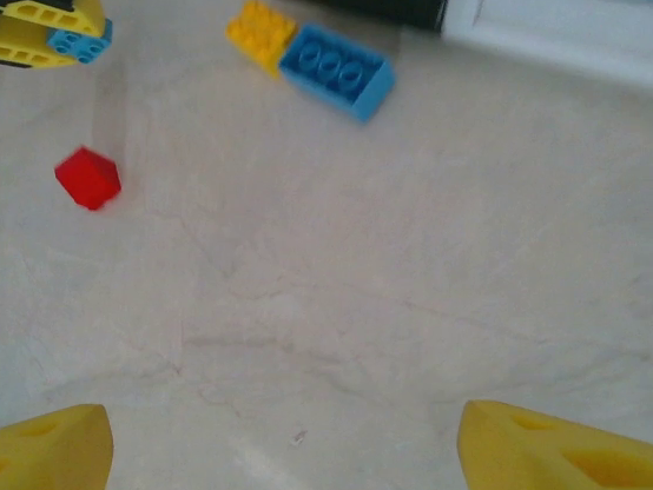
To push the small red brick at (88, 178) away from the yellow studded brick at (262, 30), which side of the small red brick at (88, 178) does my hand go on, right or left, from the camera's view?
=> right
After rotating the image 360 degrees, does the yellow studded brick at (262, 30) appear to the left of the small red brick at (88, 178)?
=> no
